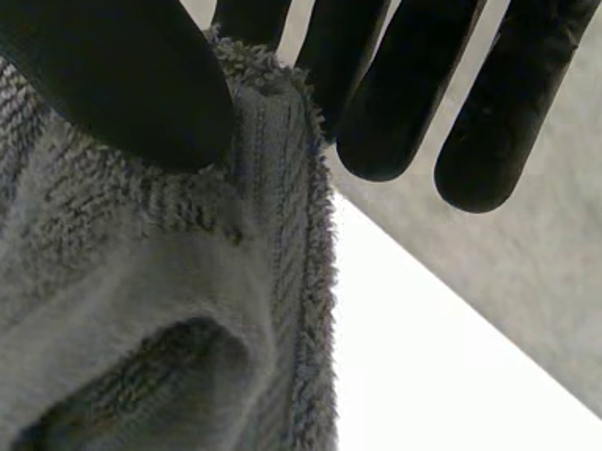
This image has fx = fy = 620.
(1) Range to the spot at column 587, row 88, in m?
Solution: 0.590
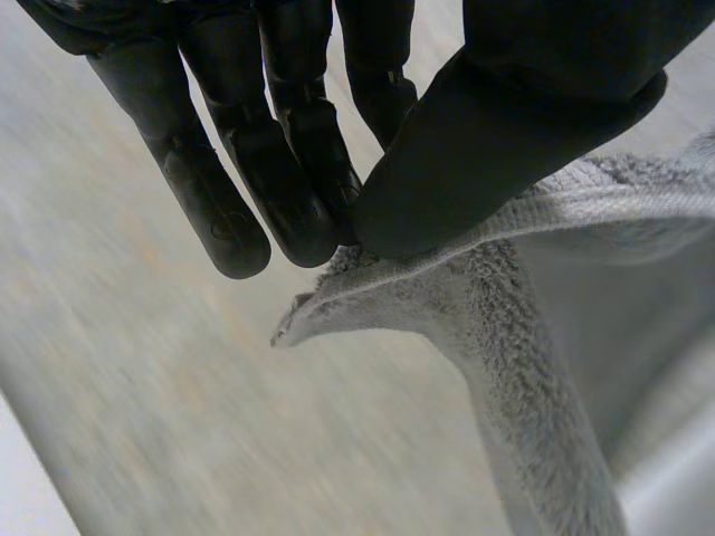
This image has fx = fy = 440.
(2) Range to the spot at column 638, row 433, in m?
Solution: 0.552
